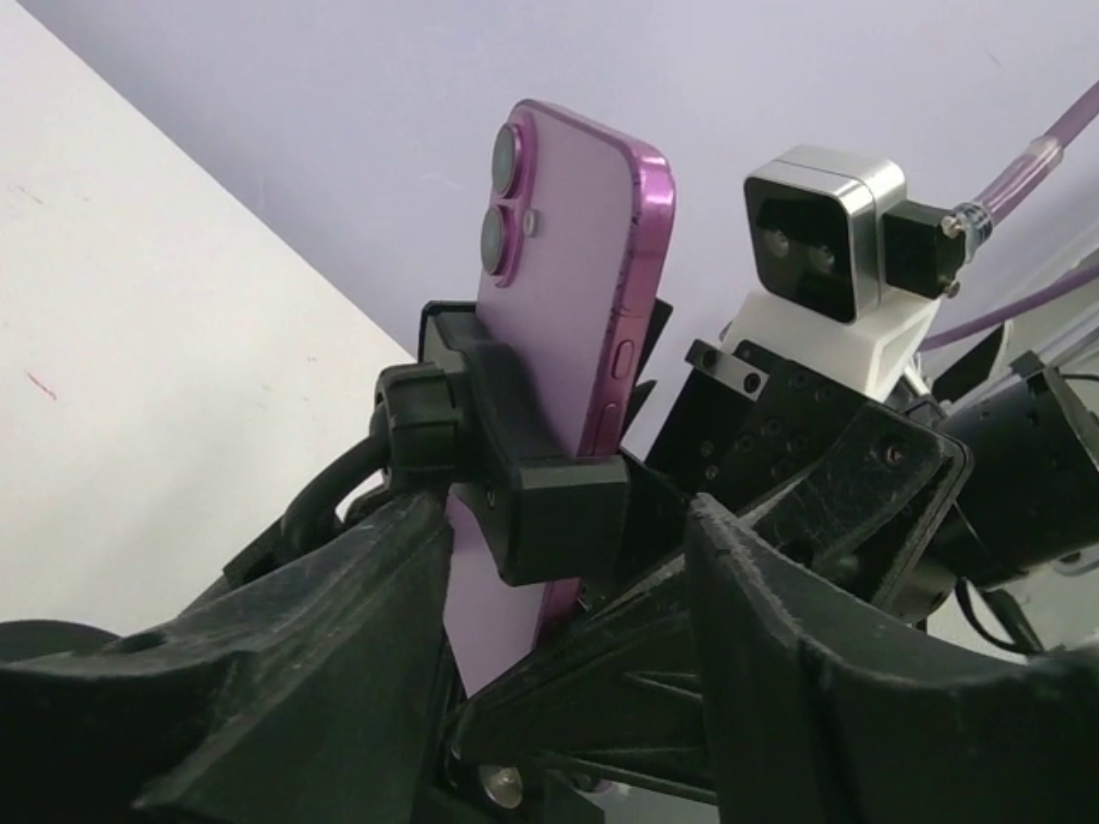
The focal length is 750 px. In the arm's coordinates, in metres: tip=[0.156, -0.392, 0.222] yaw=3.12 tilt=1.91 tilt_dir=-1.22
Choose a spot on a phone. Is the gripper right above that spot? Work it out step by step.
Phone: at (584, 196)
Going straight down, the gripper lands at: (563, 502)
Offset right in the image ≈ -0.039 m, ignoring height (the point only appears right of the landing spot because of the viewpoint)
Offset up in the image ≈ 0.014 m
Image right, in the arm's axes = (cos(yaw), sin(yaw)) = (cos(3.12), sin(3.12)) = (-1.000, 0.022)
Image up, in the arm's axes = (-sin(yaw), cos(yaw)) = (-0.022, -1.000)
Move = offset right * image right + offset up * image up = -0.039 * (-1.000, 0.022) + 0.014 * (-0.022, -1.000) = (0.039, -0.015) m
New position = tip + move = (0.156, -0.392) + (0.039, -0.015) = (0.195, -0.407) m
Distance to move = sqrt(0.039^2 + (-0.015)^2) = 0.042 m
Lined up (within 0.02 m)? 0.042 >= 0.02, so no
